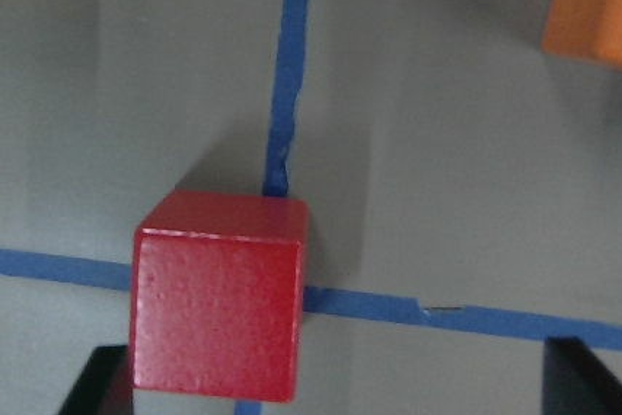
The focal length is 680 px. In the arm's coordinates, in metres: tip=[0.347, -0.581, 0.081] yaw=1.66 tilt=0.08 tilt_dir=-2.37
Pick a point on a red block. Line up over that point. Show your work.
Red block: pixel (219, 258)
Spot straight below the gripper: (329, 264)
Gap right in the picture ≈ -0.031 m
Gap up in the picture ≈ 0.016 m
Picture right, in the arm's axes = (cos(yaw), sin(yaw)) = (cos(1.66), sin(1.66)) = (-0.089, 0.996)
Picture up, in the arm's axes = (-sin(yaw), cos(yaw)) = (-0.996, -0.089)
Move = gap right × picture right + gap up × picture up = -0.031 × (-0.089, 0.996) + 0.016 × (-0.996, -0.089) = (-0.013, -0.032) m
Target = tip + move = (0.347, -0.581) + (-0.013, -0.032) = (0.334, -0.613) m
Distance to move = √((-0.013)² + (-0.032)²) = 0.035 m
Lined up before the move (within 0.02 m)? 0.035 ≥ 0.02, so no
